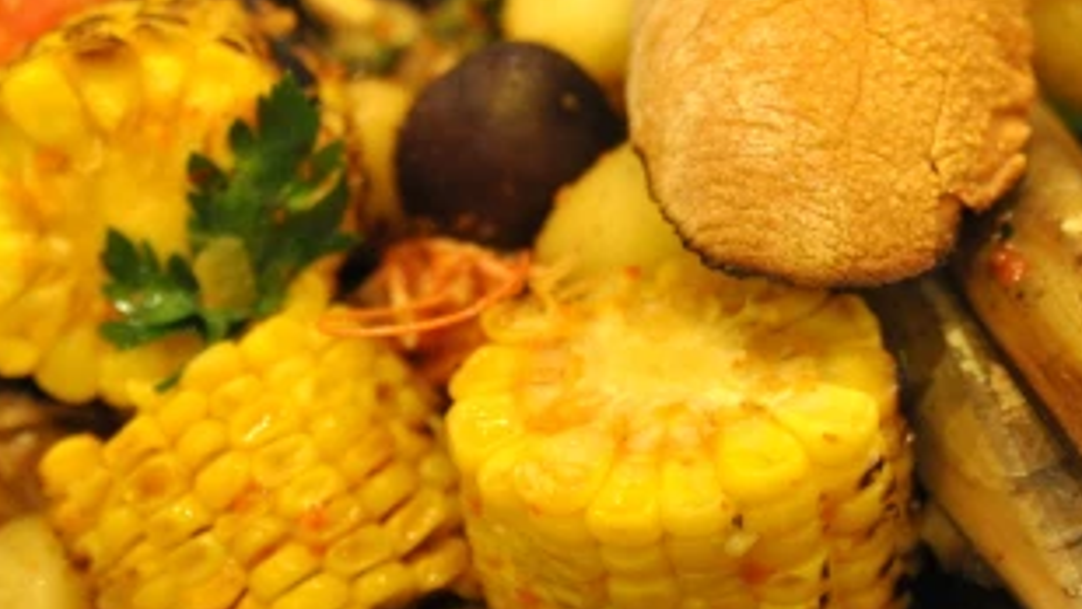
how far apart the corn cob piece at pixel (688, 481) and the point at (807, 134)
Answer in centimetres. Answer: Around 4.3 cm.
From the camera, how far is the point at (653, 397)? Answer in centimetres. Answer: Around 28.7 cm.
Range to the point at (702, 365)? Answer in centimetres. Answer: Around 29.0 cm.
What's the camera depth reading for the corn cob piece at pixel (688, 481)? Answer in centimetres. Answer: Around 27.1 cm.
